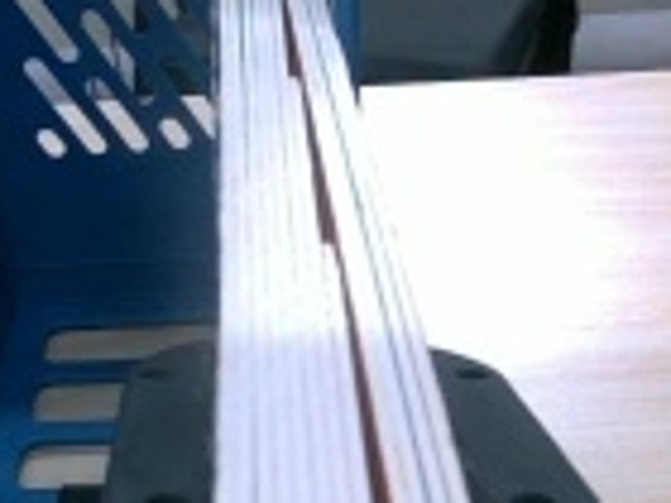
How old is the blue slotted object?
The photo can't show its age.
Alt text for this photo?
A gripper's dark jaws around a stack of thin white layers, beside a slotted blue plastic object and a pale wood-grain surface.
depth of the point at (289,390)
I'd say 0.083 metres.
Distance of point (40,208) from the lens?
About 0.285 metres from the camera.
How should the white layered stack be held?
Firmly but gently, keeping the layers together.
